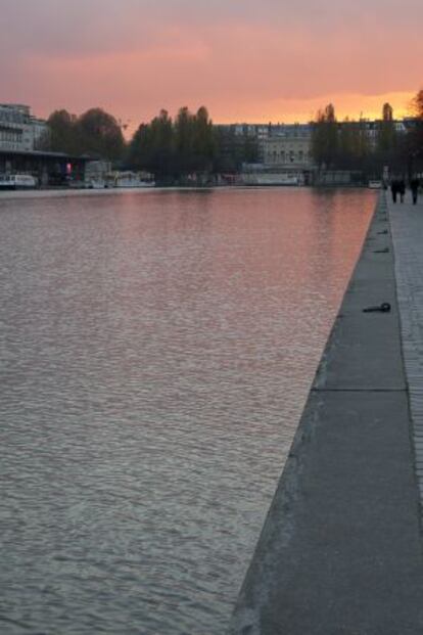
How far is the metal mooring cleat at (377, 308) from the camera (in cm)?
1075.8
